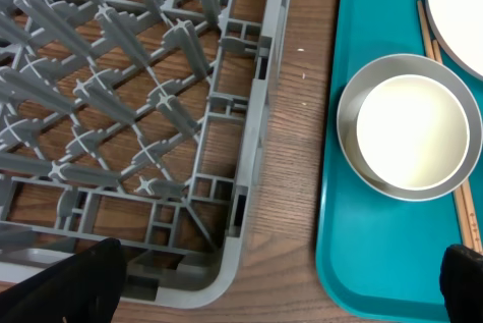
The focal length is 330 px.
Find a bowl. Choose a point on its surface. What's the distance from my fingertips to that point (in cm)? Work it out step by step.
Where the fingertips would meet: at (281, 257), depth ≈ 9.5 cm
Bowl: at (413, 171), depth ≈ 21.6 cm
Ahead = object depth - fingertip depth = 21.6 - 9.5 = 12.1 cm
Right of the fingertips ≈ 8.5 cm
Down from the fingertips ≈ -1.3 cm
Total distance = √(ahead² + right² + down²) = √(12.1² + 8.5² + (-1.3)²) = 14.8 cm
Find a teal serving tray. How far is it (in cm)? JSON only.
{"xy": [386, 236], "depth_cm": 29.3}
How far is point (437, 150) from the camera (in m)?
0.22
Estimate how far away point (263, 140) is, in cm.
25.9
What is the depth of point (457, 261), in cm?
8.8
